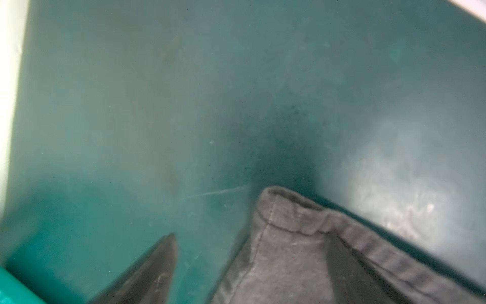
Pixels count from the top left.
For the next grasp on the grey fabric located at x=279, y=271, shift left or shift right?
Right.
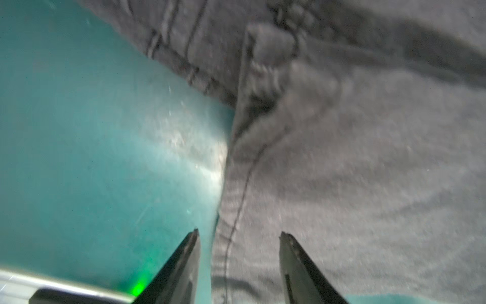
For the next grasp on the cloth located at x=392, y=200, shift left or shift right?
Right.
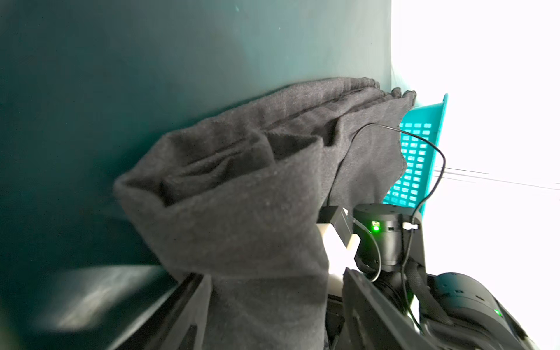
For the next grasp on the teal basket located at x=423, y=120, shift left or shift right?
Right.
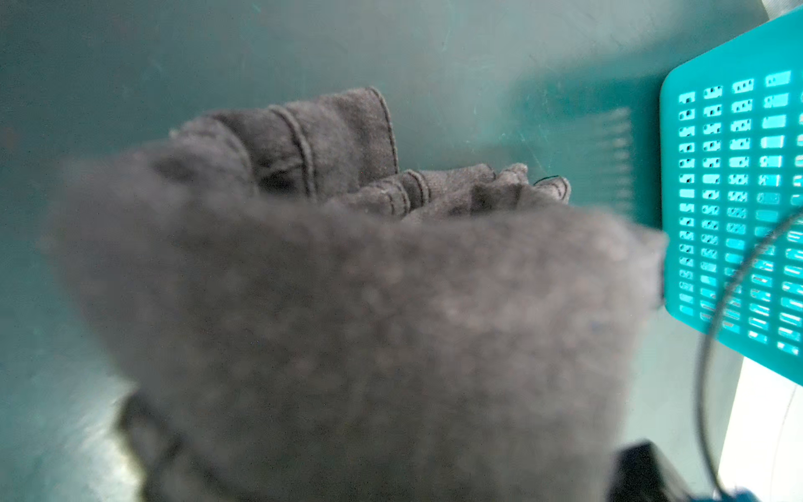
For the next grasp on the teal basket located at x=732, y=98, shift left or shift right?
Right.
